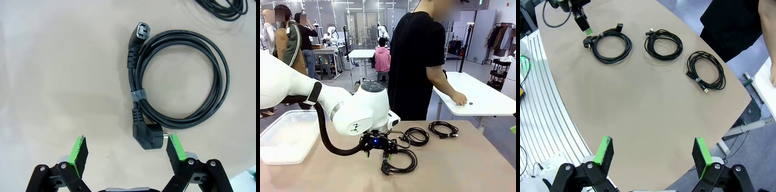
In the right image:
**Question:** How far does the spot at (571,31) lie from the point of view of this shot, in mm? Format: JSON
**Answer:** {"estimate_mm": 519}

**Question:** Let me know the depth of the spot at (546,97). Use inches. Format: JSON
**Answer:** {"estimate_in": 22.0}

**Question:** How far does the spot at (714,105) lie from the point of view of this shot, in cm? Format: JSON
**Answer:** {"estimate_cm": 47.2}

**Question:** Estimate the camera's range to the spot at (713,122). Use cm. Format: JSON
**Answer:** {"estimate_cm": 45.1}

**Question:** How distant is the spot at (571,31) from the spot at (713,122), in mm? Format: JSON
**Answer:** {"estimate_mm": 683}

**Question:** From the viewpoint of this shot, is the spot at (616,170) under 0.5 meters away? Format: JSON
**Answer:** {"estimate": true}

